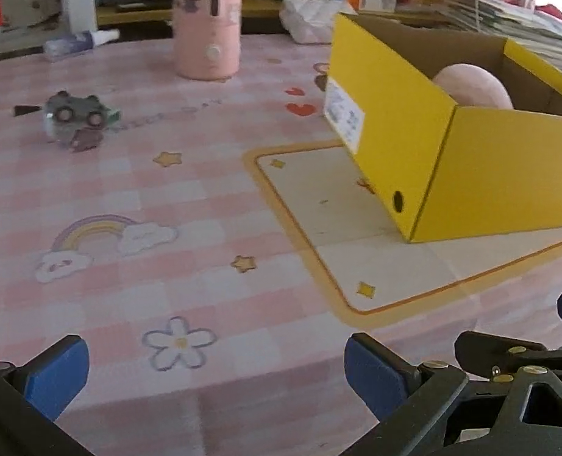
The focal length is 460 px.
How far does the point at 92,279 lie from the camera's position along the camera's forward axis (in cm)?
27.8

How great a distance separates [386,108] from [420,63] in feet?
0.537

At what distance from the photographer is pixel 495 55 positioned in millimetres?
487

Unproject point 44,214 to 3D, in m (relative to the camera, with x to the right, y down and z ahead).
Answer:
(-0.182, -0.011, 0.319)

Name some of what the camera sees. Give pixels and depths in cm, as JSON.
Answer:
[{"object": "pink plush toy", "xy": [473, 86], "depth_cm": 32.1}, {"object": "small grey toy", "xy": [77, 119], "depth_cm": 36.7}, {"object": "small bottle", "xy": [80, 44], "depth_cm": 57.6}, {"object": "yellow cardboard box", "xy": [515, 170], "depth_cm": 31.7}, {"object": "pink cylindrical container", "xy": [208, 12], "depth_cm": 48.0}]

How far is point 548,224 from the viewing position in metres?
0.379

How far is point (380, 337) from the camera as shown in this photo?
273 mm

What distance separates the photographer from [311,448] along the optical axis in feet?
0.955

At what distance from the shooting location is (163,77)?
0.538 metres

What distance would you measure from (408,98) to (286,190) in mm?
125

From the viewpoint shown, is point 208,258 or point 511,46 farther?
point 511,46

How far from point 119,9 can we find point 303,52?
0.990 feet

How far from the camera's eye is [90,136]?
38.8cm

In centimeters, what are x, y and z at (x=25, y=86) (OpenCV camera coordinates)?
(-32.3, -18.6, 49.9)

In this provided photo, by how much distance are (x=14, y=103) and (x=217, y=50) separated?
25.4 cm

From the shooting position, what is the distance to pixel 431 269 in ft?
1.066

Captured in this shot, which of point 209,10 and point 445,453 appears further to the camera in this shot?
point 209,10

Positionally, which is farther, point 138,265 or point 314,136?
point 314,136
